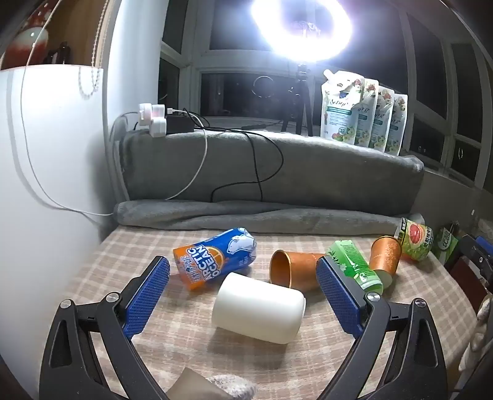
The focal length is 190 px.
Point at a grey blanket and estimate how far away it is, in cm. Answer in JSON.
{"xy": [173, 214], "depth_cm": 38.4}
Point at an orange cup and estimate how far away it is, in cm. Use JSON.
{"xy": [291, 270], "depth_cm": 22.8}
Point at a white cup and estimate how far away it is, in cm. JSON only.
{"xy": [261, 310], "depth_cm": 17.2}
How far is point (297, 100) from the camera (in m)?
0.394
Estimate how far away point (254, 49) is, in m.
0.819
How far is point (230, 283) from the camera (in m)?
0.197
